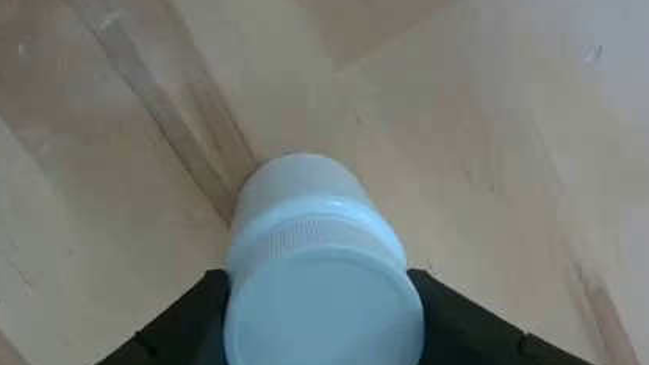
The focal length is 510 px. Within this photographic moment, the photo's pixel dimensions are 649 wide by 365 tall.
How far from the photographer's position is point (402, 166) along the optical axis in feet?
0.513

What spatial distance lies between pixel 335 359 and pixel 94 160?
9.6 centimetres

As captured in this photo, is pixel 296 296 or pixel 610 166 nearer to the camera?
pixel 296 296

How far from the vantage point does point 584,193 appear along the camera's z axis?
0.166 m

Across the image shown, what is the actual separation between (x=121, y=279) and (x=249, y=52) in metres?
0.081

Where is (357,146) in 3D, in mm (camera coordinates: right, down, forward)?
(9, -10, 153)

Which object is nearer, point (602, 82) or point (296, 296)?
point (296, 296)

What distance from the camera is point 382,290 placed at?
89 mm

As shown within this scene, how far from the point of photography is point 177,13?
0.452 feet

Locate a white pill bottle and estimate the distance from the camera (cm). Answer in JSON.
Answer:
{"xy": [324, 317], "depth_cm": 8.9}

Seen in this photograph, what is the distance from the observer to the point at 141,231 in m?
0.152

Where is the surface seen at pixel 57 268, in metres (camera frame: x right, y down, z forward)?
(-0.084, 0.027, 0.151)

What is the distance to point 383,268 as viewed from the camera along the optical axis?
8.7cm

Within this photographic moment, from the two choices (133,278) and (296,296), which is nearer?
(296,296)

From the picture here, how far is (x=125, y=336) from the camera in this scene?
16.2 centimetres

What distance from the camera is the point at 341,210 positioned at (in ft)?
0.332

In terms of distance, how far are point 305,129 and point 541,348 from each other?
0.093m

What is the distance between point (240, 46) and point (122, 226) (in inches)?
2.54
